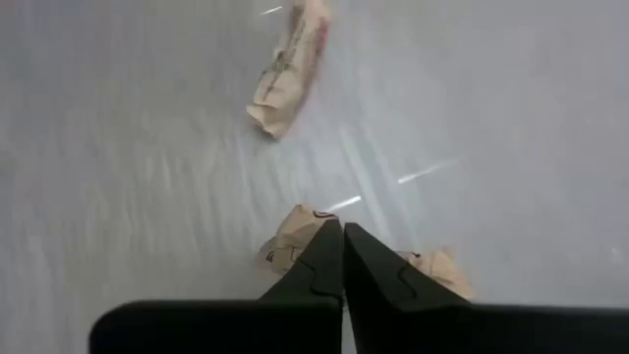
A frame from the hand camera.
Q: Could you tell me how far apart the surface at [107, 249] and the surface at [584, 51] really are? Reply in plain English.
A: roughly 28.8 centimetres
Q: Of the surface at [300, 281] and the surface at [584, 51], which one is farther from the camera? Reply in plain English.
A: The farther one is the surface at [584, 51].
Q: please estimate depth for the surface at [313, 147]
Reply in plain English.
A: 17.4 centimetres from the camera.
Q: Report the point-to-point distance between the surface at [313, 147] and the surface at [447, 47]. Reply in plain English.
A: 9.9 centimetres or so.
